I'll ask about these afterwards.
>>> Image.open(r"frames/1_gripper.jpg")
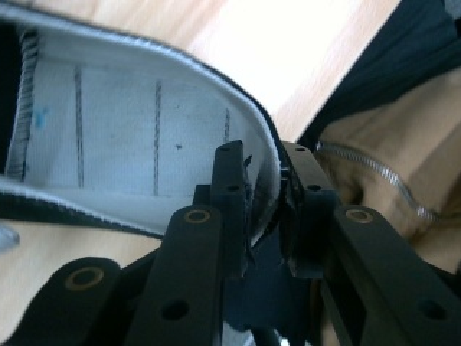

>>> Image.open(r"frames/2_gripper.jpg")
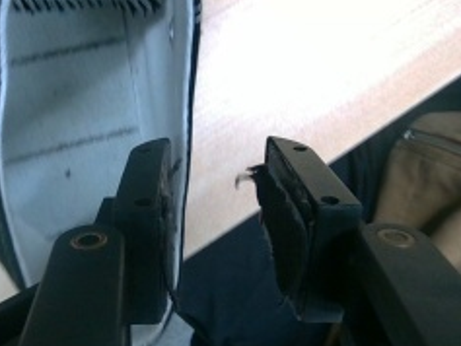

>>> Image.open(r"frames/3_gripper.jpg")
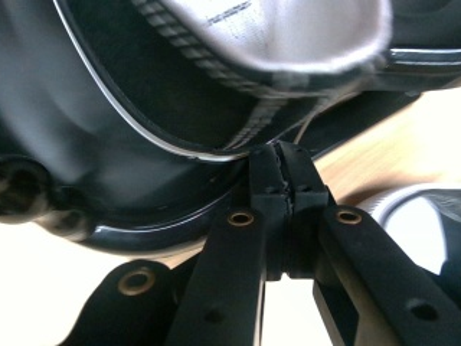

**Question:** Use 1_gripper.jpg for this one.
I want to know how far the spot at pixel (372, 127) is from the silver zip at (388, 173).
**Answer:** About 4.6 centimetres apart.

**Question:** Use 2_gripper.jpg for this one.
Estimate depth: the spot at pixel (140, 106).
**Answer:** Maybe 15.6 centimetres.

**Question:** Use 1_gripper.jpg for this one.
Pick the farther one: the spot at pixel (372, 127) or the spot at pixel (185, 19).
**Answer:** The spot at pixel (372, 127), it's more distant.

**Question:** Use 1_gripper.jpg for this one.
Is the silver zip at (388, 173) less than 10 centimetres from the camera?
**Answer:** No.

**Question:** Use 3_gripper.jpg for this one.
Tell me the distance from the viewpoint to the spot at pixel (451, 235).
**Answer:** Roughly 18.9 centimetres.

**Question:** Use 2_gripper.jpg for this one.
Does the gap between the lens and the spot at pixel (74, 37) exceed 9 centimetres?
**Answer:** Yes.

